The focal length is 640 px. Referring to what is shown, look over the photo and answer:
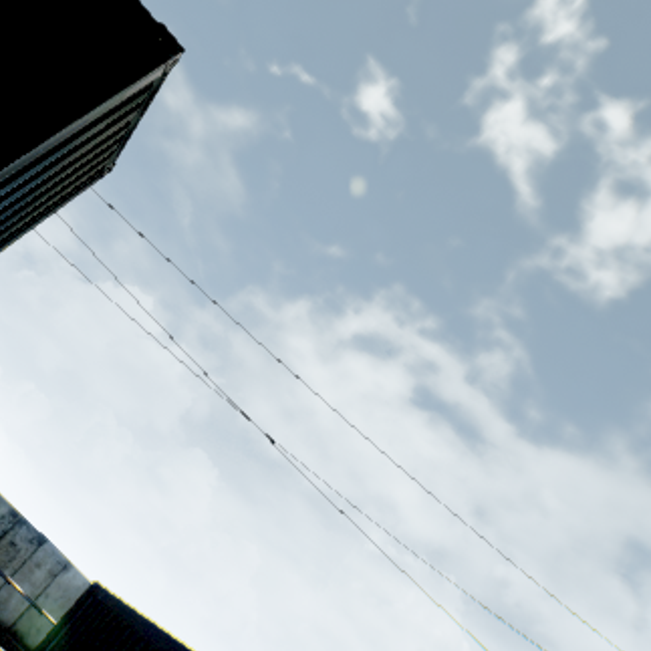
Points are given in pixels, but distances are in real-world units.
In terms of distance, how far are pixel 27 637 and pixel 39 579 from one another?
1904 millimetres

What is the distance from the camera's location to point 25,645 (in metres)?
23.1

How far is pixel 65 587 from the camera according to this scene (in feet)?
78.9

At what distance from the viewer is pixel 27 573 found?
23.4 meters

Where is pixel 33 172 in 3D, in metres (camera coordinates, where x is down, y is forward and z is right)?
(-1.23, 4.87, -2.35)

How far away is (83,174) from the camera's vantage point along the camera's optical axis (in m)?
6.39

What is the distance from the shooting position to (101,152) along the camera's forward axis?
6.15 m

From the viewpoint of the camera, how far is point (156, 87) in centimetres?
550

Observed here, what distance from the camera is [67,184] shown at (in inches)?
247

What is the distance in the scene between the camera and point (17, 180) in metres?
4.72

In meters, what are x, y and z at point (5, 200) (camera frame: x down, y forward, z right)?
(-1.03, 4.97, -2.62)

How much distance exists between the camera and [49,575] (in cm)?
2382

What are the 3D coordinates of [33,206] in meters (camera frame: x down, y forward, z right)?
(-1.16, 5.87, -2.82)

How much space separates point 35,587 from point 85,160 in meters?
22.4
